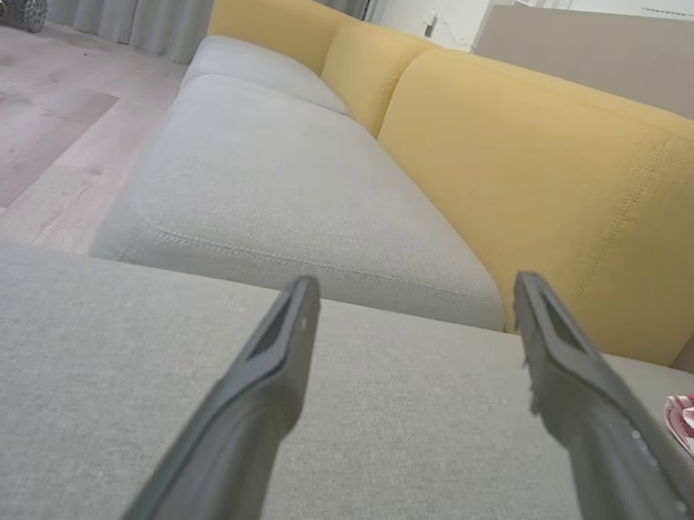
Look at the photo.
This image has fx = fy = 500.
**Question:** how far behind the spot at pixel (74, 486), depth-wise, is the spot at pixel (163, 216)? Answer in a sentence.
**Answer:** The extra depth of the spot at pixel (163, 216) over the spot at pixel (74, 486) is 14.5 in.

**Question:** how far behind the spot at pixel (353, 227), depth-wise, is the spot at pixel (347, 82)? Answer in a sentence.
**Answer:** The extra depth of the spot at pixel (347, 82) over the spot at pixel (353, 227) is 55.1 in.

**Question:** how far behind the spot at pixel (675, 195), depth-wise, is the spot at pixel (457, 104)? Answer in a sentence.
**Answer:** The extra depth of the spot at pixel (457, 104) over the spot at pixel (675, 195) is 20.6 in.

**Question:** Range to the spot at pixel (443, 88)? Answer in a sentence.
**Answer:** From the viewpoint of this photo, the spot at pixel (443, 88) is 48.8 in away.

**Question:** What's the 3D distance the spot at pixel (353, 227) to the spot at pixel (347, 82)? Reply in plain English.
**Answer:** Straight-line distance, the spot at pixel (353, 227) to the spot at pixel (347, 82): 61.9 in.

